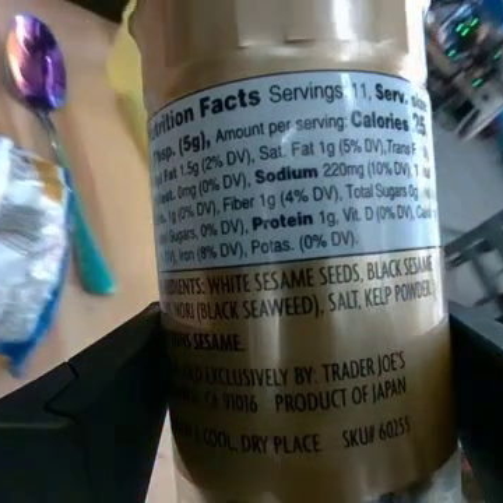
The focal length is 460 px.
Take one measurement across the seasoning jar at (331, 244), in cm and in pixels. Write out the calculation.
Actual span ≈ 5.2 cm
Edge pixels: (157, 259), (439, 236)
Span in the image = sqrt((439 - 157)^2 + (259 - 236)^2) = 283 px
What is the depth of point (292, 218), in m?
0.071
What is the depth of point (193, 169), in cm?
7.5
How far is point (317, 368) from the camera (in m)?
0.071
